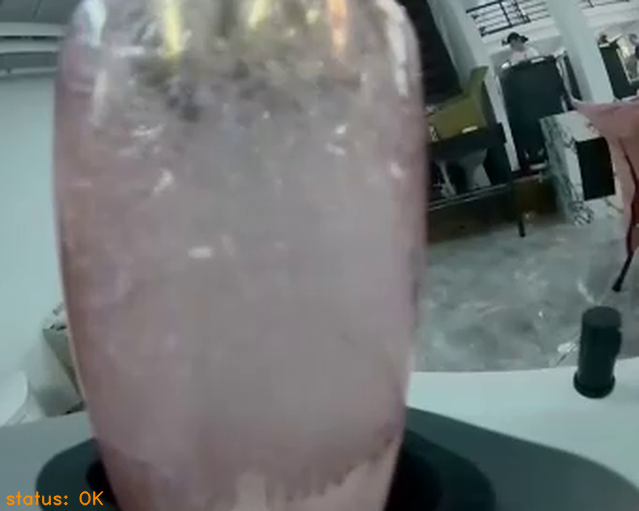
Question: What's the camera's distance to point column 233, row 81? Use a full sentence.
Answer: Along the camera's viewing axis, point column 233, row 81 is 66 mm out.

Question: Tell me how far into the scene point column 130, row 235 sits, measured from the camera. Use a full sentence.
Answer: Relative to the camera, point column 130, row 235 sits at a depth of 62 mm.

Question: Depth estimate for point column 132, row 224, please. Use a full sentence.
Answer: Point column 132, row 224 is at a depth of 63 mm.

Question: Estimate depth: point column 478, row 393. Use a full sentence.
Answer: From the viewpoint of this photo, point column 478, row 393 is 323 mm away.

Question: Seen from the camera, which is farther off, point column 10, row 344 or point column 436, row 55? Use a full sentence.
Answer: Given point column 10, row 344 and point column 436, row 55, the farther one from the lens is point column 436, row 55.

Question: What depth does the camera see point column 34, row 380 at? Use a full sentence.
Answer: Along the camera's viewing axis, point column 34, row 380 is 1162 mm out.

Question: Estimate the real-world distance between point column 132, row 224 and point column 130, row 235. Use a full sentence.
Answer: The straight-line distance between point column 132, row 224 and point column 130, row 235 is 3 mm.

